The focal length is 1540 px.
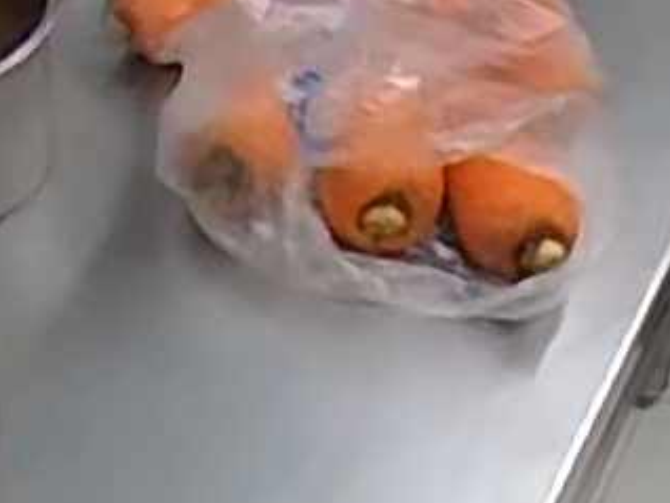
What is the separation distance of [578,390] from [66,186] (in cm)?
23.0

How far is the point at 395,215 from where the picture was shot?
2.020ft

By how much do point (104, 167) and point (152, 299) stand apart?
77mm

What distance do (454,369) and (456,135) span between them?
3.82 inches

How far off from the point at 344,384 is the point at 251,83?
12.7 cm

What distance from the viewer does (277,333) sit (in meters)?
0.606

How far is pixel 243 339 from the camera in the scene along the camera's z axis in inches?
23.68

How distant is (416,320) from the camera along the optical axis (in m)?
0.605

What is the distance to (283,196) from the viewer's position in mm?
609

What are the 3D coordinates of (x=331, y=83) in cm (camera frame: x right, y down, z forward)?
(-0.1, -6.2, 56.9)

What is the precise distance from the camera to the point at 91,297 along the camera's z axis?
61.7 cm

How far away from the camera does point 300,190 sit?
1.978ft

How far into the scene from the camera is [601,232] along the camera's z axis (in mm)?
628

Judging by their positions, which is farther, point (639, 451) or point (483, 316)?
point (639, 451)

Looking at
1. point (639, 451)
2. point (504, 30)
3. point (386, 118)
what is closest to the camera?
point (386, 118)

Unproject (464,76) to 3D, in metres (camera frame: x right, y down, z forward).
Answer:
(0.052, -0.070, 0.618)

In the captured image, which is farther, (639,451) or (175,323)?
(639,451)

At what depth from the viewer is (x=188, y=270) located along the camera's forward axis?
0.624 m

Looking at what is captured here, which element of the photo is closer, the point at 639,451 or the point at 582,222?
the point at 582,222

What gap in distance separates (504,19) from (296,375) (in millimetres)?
178

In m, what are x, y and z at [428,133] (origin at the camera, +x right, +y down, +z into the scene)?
(0.034, -0.043, 0.567)

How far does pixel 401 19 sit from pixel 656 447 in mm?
1071

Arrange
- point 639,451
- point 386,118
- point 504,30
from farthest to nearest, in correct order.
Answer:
1. point 639,451
2. point 504,30
3. point 386,118
